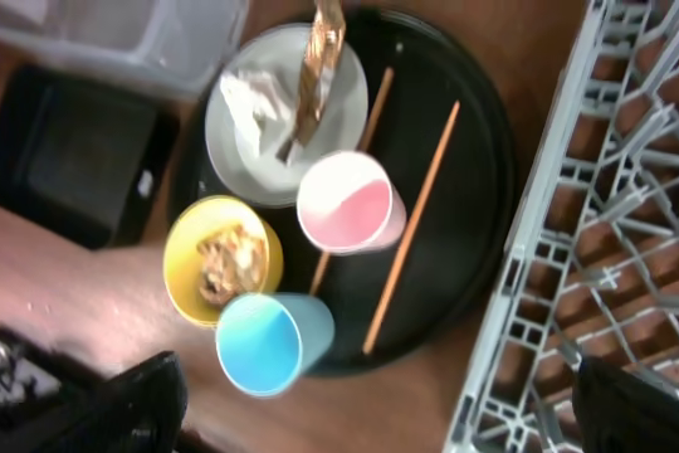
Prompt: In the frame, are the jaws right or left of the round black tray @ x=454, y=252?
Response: Left.

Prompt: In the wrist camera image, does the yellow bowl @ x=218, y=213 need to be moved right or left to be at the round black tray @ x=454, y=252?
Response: Right.

